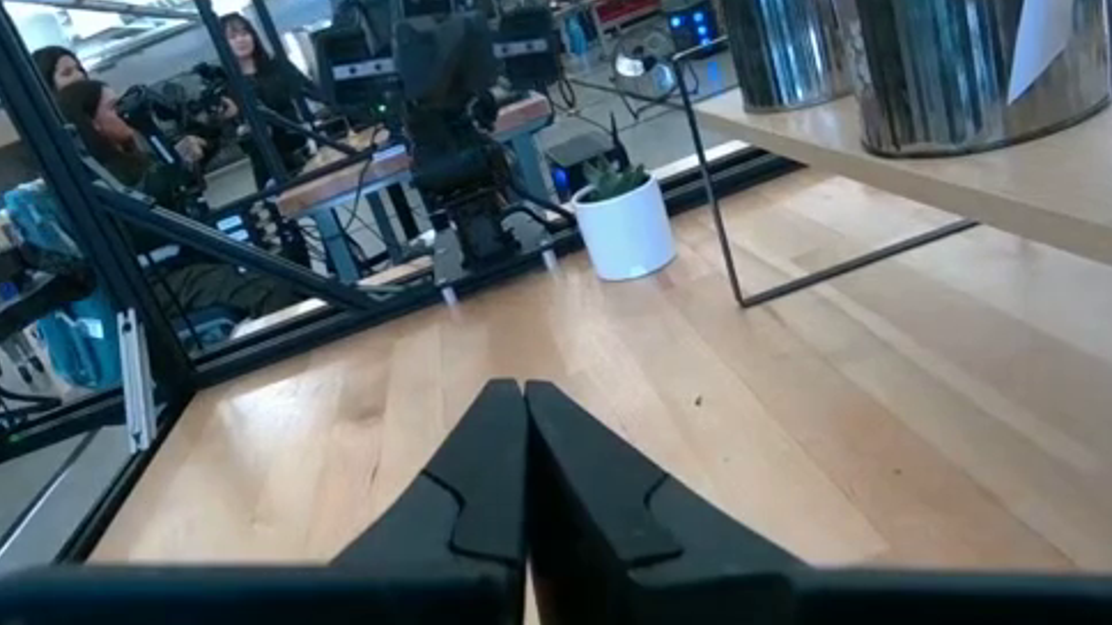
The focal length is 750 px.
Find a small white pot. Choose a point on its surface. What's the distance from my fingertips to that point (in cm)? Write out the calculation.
Where the fingertips would meet: at (529, 414), depth ~ 10.9 cm
Small white pot: at (626, 221), depth ~ 62.4 cm
Forward = object depth - fingertip depth = 62.4 - 10.9 = 51.5 cm
Right of the fingertips ~ 13.1 cm
Down from the fingertips ~ -7.3 cm
Total distance = sqrt(forward**2 + right**2 + down**2) = sqrt(51.5**2 + 13.1**2 + (-7.3)**2) = 53.6 cm
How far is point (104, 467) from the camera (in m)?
0.709
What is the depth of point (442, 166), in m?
0.724
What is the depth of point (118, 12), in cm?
453.1
